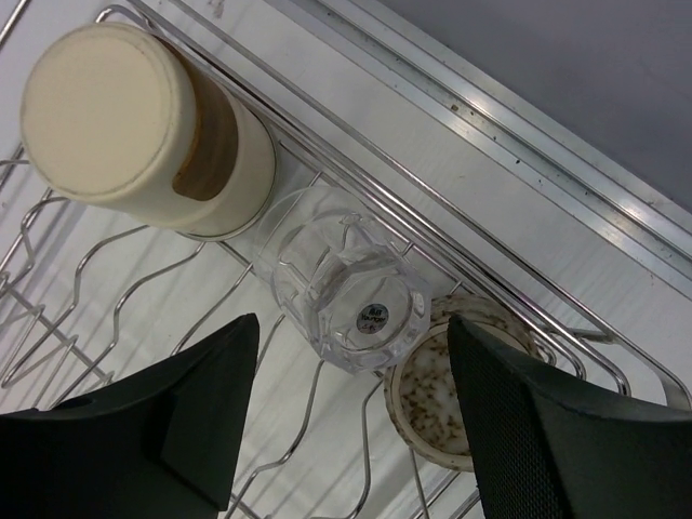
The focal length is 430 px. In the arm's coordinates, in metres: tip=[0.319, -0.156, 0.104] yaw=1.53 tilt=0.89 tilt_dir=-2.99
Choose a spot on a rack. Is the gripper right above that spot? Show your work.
Rack: pixel (54, 362)
Where the gripper would land: (352, 316)
Offset right in the image ≈ -0.227 m
Offset up in the image ≈ -0.048 m
Image right, in the arm's axes = (cos(yaw), sin(yaw)) = (cos(1.53), sin(1.53)) = (0.041, 0.999)
Image up, in the arm's axes = (-sin(yaw), cos(yaw)) = (-0.999, 0.041)
Move = offset right * image right + offset up * image up = -0.227 * (0.041, 0.999) + (-0.048) * (-0.999, 0.041) = (0.039, -0.229) m
New position = tip + move = (0.319, -0.156) + (0.039, -0.229) = (0.358, -0.385) m
Length of the move = sqrt(0.039^2 + (-0.229)^2) = 0.232 m
Lined up (within 0.02 m)? 0.232 >= 0.02, so no
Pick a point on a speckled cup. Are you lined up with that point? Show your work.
Speckled cup: pixel (422, 400)
Where the gripper would land: (352, 316)
Offset right in the image ≈ 0.023 m
Offset up in the image ≈ -0.036 m
Image right, in the arm's axes = (cos(yaw), sin(yaw)) = (cos(1.53), sin(1.53)) = (0.041, 0.999)
Image up, in the arm's axes = (-sin(yaw), cos(yaw)) = (-0.999, 0.041)
Move = offset right * image right + offset up * image up = 0.023 * (0.041, 0.999) + (-0.036) * (-0.999, 0.041) = (0.037, 0.022) m
New position = tip + move = (0.319, -0.156) + (0.037, 0.022) = (0.356, -0.134) m
Length of the move = sqrt(0.037^2 + 0.022^2) = 0.043 m
Lined up (within 0.02 m)? 0.043 >= 0.02, so no
